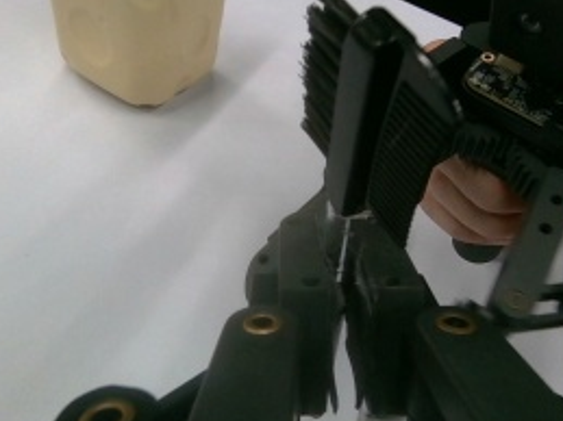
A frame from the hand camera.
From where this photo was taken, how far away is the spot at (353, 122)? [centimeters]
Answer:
About 8.1 centimeters.
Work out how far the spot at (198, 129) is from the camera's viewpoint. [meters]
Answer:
About 0.303 meters.
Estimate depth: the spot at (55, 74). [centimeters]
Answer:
About 30.4 centimeters.
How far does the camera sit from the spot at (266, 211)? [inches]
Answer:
About 10.8 inches.
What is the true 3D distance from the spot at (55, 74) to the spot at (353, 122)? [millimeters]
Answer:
About 282 millimeters.
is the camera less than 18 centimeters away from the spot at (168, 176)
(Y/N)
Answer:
N.
